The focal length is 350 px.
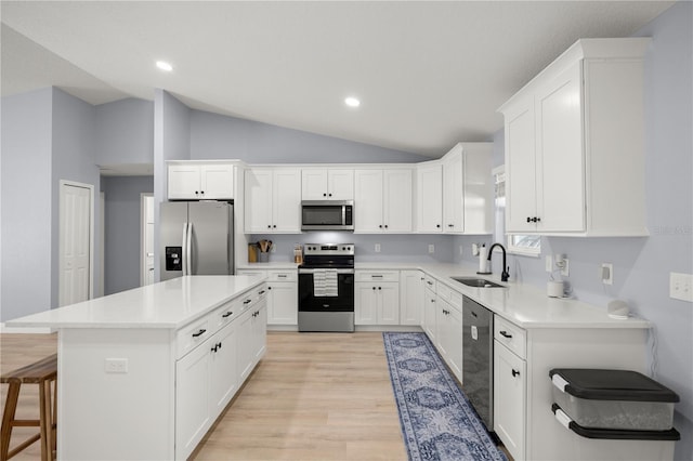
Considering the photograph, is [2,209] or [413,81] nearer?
[413,81]

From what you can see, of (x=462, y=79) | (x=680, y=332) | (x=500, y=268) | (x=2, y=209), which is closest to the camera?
(x=680, y=332)

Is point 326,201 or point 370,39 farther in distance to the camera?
point 326,201

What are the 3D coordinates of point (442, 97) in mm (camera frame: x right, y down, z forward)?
(887, -1228, 3270)

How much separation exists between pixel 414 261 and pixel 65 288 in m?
5.09

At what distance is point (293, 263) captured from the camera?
5266 mm

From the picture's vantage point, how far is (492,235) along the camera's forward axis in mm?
4004

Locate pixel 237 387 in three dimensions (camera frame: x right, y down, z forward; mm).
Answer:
(-871, 1260, 2826)

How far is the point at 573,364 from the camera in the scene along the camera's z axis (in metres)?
1.86

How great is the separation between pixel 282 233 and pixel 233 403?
2690 mm

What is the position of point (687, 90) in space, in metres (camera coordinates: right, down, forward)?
(1.57, -0.64, 1.62)

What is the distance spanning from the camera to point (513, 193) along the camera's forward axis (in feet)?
8.45

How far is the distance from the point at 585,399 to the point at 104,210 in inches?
314

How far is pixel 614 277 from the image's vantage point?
209cm

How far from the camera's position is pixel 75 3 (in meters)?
2.90

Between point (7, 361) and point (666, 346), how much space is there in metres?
5.67

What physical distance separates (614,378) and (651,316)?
413mm

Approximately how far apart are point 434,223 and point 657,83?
3102mm

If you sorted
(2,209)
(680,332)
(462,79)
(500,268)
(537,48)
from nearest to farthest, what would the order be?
(680,332) → (537,48) → (462,79) → (500,268) → (2,209)

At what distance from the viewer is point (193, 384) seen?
2045mm

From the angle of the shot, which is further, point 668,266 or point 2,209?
point 2,209

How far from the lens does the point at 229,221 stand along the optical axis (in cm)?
460

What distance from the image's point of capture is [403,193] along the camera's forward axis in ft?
16.6
